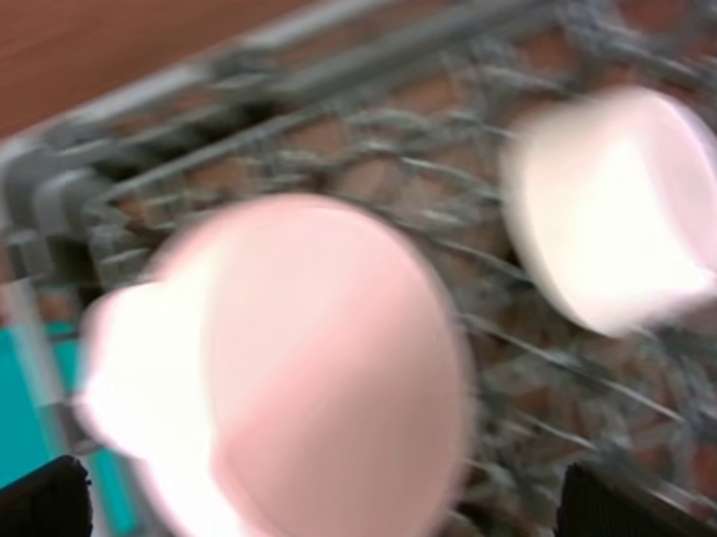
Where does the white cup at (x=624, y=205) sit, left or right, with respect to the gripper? Right.
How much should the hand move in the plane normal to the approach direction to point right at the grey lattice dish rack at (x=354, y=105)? 1.8cm to the right / 3.9cm up.
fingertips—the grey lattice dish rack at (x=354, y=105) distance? 28.3cm.
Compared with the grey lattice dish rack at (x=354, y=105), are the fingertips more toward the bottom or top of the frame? Bottom.
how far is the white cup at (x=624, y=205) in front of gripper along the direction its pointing 13.5cm.
